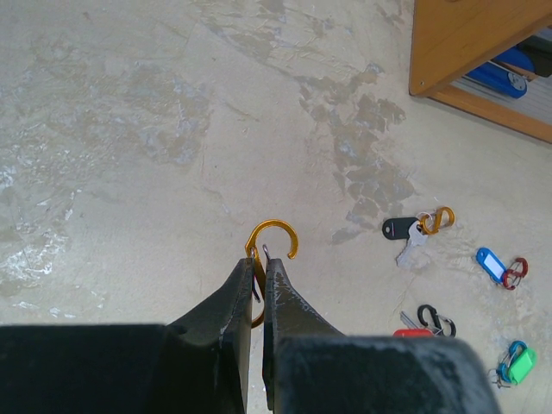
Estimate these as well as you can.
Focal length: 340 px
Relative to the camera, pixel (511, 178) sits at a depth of 0.417 metres.
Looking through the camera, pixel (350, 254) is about 0.329 metres away.
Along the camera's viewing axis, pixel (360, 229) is 0.336 metres out.
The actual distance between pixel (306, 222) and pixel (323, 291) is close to 0.066 metres.
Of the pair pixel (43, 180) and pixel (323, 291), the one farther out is pixel (323, 291).
